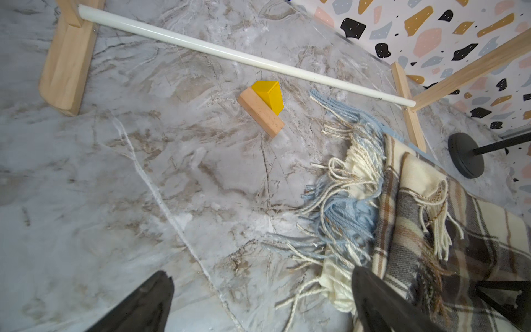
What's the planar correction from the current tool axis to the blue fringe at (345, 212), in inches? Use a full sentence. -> In the tool frame, pointing the fingers straight at the blue fringe at (345, 212) calls for a shift of 4.5 inches to the right and 2.9 inches down.
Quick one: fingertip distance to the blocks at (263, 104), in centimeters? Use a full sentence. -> The distance separating the blocks at (263, 104) from the fingertips is 22.1 centimeters.
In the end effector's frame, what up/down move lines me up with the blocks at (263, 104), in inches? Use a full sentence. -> The TCP, moving up or down in the gripper frame to center on the blocks at (263, 104), needs to go 1.9 inches up.
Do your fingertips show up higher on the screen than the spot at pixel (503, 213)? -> No.
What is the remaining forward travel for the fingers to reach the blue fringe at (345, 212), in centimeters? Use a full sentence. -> The forward distance from the fingertips along the tool axis to the blue fringe at (345, 212) is 14.5 centimeters.
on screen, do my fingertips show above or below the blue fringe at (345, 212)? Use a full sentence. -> In the image, the fingertips are below the blue fringe at (345, 212).
